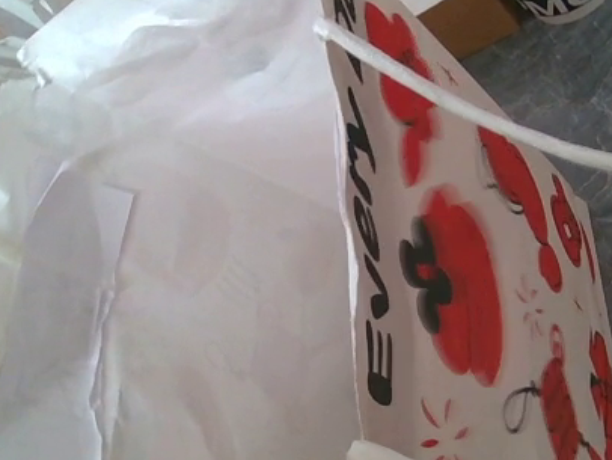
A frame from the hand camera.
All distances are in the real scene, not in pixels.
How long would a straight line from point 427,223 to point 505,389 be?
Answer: 46 millimeters.
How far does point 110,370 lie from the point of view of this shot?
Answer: 209 millimeters.
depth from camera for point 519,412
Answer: 136 millimeters.
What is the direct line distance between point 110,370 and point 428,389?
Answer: 138 millimeters.
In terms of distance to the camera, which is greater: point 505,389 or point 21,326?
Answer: Point 21,326.
